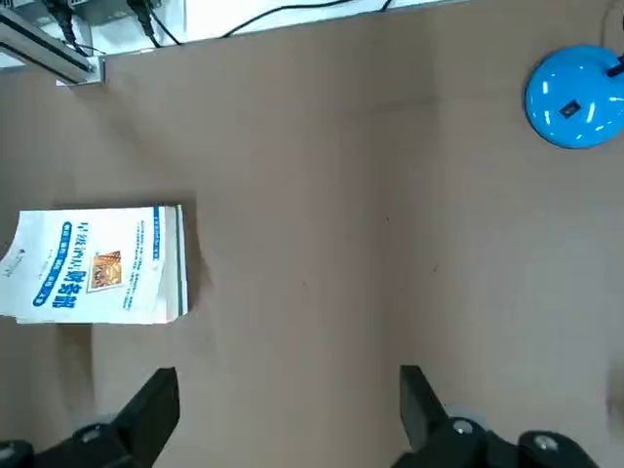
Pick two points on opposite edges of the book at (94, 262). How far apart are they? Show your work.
Actual size ≈ 16.4 cm
Edges: (94, 210), (94, 322)
Size in pixels = 322 - 210 = 112 px
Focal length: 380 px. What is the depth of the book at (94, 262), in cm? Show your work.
Depth = focal length · actual size / size in pixels = 380 · 16.4 / 112 = 55.6 cm
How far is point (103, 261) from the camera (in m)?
0.55
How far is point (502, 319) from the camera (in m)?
0.54
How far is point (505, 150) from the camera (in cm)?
53.6
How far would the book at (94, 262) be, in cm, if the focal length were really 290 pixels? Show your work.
Depth = focal length · actual size / size in pixels = 290 · 16.4 / 112 = 42.5 cm
